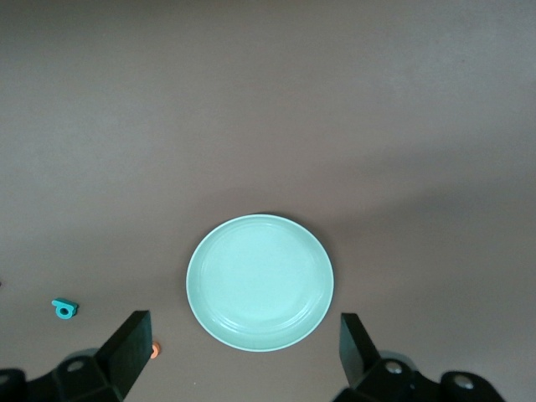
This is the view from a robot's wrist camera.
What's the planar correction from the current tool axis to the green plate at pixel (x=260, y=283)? right by 0.001 m / down by 0.088 m
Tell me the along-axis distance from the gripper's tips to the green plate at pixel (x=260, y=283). 0.284 m
